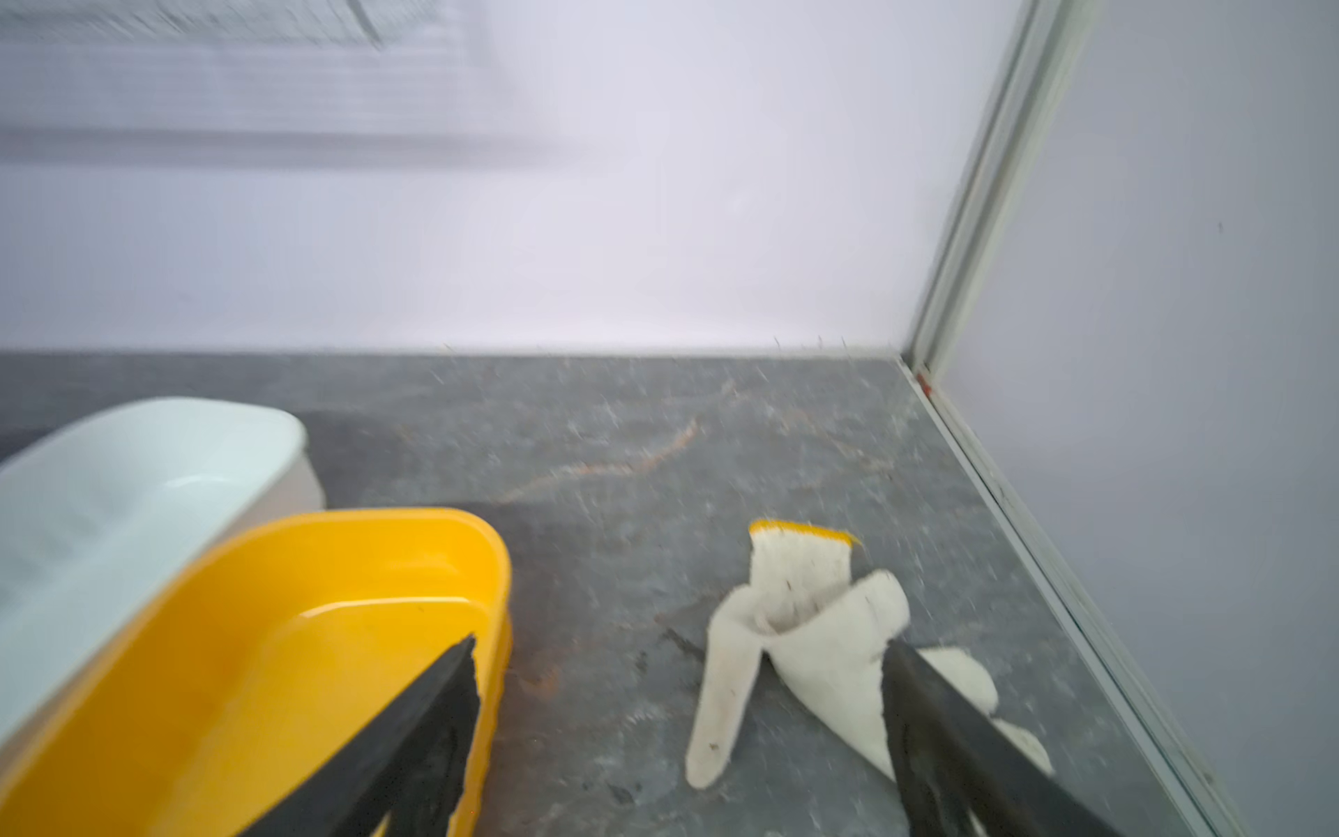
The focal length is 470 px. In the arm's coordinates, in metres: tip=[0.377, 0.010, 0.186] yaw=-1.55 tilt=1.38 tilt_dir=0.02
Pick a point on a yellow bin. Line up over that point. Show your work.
Yellow bin: at (500, 572)
Where the gripper would land: below the image
Error right in the image ≈ -0.084 m
Error up in the image ≈ 0.092 m
Image right, in the arm's axes = (cos(yaw), sin(yaw)) = (cos(-1.55), sin(-1.55)) = (0.021, -1.000)
Image up, in the arm's axes = (-sin(yaw), cos(yaw)) = (1.000, 0.021)
Move = error right * image right + error up * image up = -0.084 * (0.021, -1.000) + 0.092 * (1.000, 0.021) = (0.090, 0.086) m
New position = tip + move = (0.377, 0.010) + (0.090, 0.086) = (0.467, 0.096) m
Distance to move = sqrt(0.090^2 + 0.086^2) = 0.124 m
Lined up already (within 0.02 m)? 0.124 >= 0.02, so no
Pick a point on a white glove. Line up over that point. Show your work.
White glove: at (797, 638)
Where the gripper would land: below the image
Error right in the image ≈ 0.066 m
Error up in the image ≈ 0.080 m
Image right, in the arm's axes = (cos(yaw), sin(yaw)) = (cos(-1.55), sin(-1.55)) = (0.021, -1.000)
Image up, in the arm's axes = (-sin(yaw), cos(yaw)) = (1.000, 0.021)
Move = error right * image right + error up * image up = 0.066 * (0.021, -1.000) + 0.080 * (1.000, 0.021) = (0.081, -0.064) m
New position = tip + move = (0.377, 0.010) + (0.081, -0.064) = (0.458, -0.054) m
Distance to move = sqrt(0.081^2 + (-0.064)^2) = 0.103 m
Lined up already (within 0.02 m)? 0.103 >= 0.02, so no
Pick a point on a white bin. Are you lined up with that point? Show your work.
White bin: at (290, 436)
Where the gripper would land: below the image
Error right in the image ≈ -0.253 m
Error up in the image ≈ 0.191 m
Image right, in the arm's axes = (cos(yaw), sin(yaw)) = (cos(-1.55), sin(-1.55)) = (0.021, -1.000)
Image up, in the arm's axes = (-sin(yaw), cos(yaw)) = (1.000, 0.021)
Move = error right * image right + error up * image up = -0.253 * (0.021, -1.000) + 0.191 * (1.000, 0.021) = (0.186, 0.257) m
New position = tip + move = (0.377, 0.010) + (0.186, 0.257) = (0.563, 0.267) m
Distance to move = sqrt(0.186^2 + 0.257^2) = 0.317 m
Lined up (within 0.02 m)? 0.317 >= 0.02, so no
